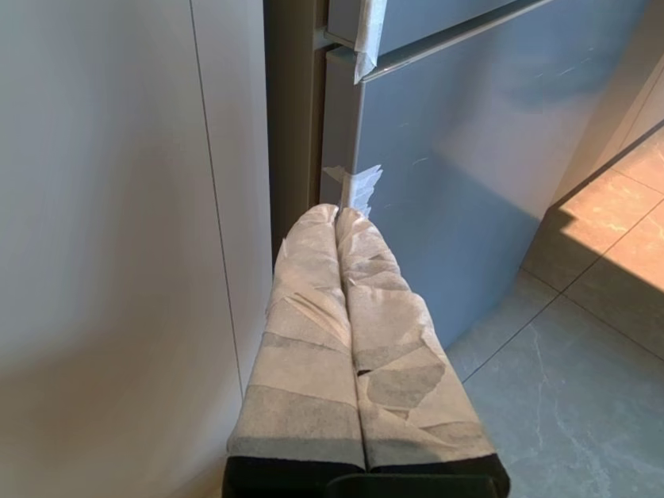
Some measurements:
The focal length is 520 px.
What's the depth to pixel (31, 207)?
36.0 cm.
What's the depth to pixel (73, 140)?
35.4 cm.
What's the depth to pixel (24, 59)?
30.1 cm.
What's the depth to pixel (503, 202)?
83.8 cm.
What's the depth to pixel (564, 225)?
147.8 cm.
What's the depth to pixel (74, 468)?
57.9 cm.
